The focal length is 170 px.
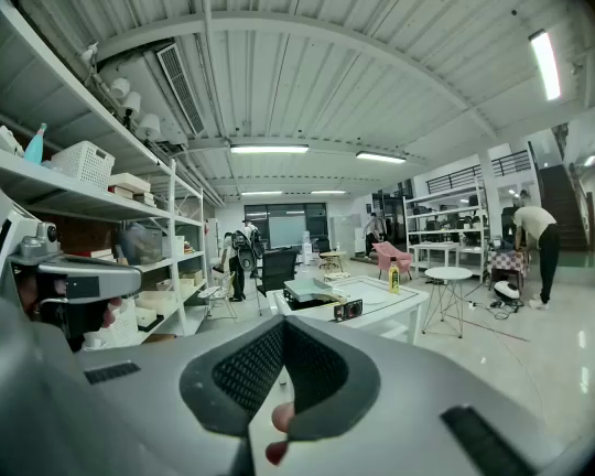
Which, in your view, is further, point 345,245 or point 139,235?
point 345,245

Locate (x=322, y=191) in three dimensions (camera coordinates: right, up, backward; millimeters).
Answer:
(777, 1448, -5034)

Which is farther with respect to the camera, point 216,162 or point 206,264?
point 216,162

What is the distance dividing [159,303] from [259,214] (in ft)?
13.999

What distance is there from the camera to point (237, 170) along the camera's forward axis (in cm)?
376.5

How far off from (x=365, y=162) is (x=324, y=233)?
8.017ft

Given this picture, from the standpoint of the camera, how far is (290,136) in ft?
8.614

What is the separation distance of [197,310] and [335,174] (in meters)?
4.600

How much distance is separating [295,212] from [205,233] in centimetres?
309.3

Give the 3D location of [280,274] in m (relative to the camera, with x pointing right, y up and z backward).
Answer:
(-0.226, -0.498, -2.196)

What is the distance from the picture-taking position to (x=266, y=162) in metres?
3.541

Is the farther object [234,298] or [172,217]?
[234,298]

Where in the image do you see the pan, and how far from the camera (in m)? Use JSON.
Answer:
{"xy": [311, 287], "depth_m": 0.817}

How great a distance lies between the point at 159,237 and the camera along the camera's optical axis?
100.5cm

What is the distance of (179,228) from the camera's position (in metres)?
2.234

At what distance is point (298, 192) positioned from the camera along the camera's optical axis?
5.031 metres

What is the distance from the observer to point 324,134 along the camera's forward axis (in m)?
2.657

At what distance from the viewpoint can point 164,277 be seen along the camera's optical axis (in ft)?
6.696
